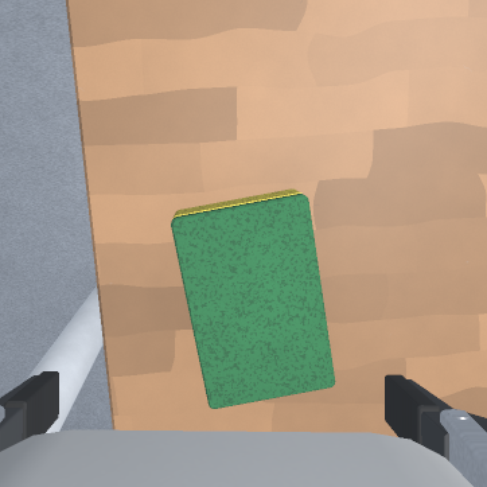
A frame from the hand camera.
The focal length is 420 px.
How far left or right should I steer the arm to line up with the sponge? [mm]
16 millimeters right
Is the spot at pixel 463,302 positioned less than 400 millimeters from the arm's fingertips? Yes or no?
yes
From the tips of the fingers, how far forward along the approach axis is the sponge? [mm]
75 millimeters
